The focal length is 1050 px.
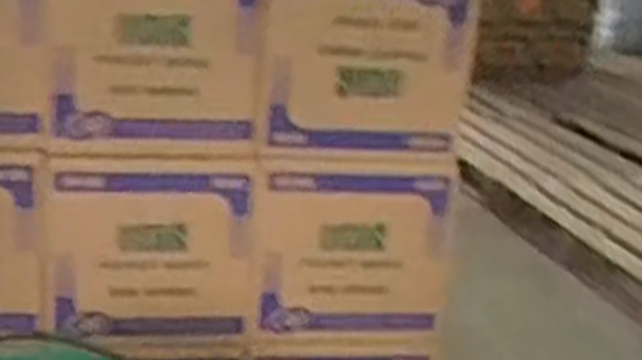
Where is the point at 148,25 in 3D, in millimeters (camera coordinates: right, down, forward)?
(-230, -206, 1405)

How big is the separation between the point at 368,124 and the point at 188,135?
257mm

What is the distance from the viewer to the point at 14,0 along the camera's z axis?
1353 millimetres

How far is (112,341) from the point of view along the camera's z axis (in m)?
1.51

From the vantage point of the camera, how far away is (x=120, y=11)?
1.38 m

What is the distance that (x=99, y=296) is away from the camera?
1500mm

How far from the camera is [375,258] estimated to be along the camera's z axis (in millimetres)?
1534

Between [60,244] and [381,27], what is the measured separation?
21.17 inches

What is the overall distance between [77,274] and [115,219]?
99mm

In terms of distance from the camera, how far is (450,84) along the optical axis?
1.46 m

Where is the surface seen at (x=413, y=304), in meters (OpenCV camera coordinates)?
(0.139, 0.188, 1.583)

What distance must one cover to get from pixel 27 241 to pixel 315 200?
40.6cm

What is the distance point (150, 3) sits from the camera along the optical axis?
1.39m

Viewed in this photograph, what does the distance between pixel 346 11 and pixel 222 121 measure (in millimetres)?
224

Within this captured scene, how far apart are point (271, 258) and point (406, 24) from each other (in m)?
0.38

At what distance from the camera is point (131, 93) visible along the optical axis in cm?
141.8

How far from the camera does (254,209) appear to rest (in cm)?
147.1

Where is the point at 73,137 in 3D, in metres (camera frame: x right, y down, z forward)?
(-0.335, -0.057, 1.415)
